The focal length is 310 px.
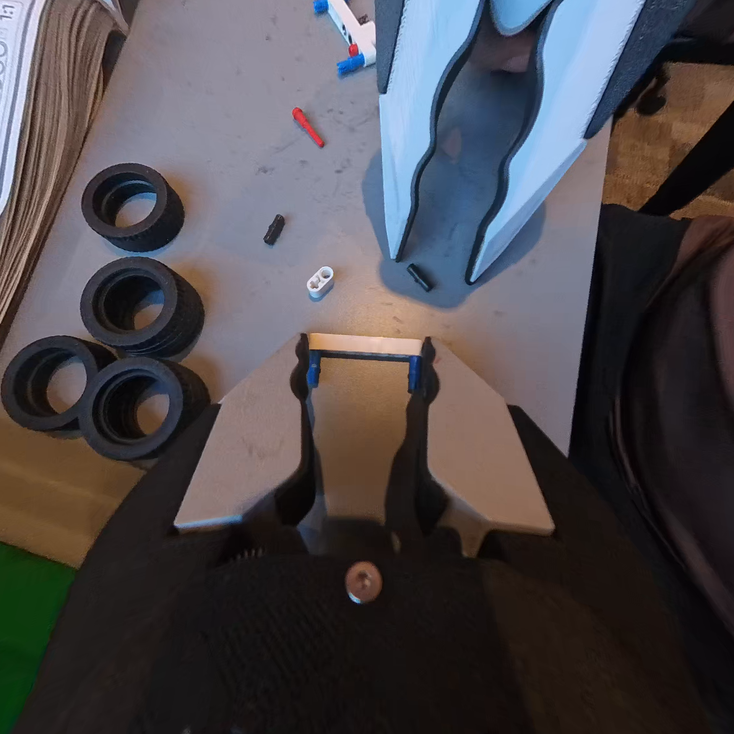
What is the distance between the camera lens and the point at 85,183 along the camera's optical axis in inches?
6.63

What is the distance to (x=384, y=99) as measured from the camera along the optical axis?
0.12 metres

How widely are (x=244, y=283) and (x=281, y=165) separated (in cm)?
7.2

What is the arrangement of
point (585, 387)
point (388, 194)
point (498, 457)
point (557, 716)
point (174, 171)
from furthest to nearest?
1. point (585, 387)
2. point (174, 171)
3. point (388, 194)
4. point (498, 457)
5. point (557, 716)

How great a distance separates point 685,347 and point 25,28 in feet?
1.28

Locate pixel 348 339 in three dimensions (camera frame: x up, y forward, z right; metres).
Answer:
(0.013, 0.147, -0.009)

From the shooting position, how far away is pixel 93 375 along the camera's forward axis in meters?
0.14

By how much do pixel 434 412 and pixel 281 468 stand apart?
0.04 metres

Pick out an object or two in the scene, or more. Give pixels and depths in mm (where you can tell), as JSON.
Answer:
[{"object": "white beam", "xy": [364, 340], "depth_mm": 147}, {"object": "blue pin", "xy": [314, 367]}, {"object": "red axle pin", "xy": [307, 127], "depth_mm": 173}]

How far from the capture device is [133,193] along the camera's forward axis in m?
0.17

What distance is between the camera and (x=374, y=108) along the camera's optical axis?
180mm

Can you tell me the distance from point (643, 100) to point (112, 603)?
160.1 centimetres

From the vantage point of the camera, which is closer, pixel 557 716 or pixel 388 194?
pixel 557 716

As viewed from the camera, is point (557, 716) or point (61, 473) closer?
point (557, 716)

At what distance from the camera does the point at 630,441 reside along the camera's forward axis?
0.707ft

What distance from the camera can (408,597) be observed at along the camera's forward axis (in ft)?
0.16

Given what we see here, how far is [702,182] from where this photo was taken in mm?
333

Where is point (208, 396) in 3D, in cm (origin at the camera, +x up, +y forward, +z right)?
(-1.4, 14.6, -7.5)
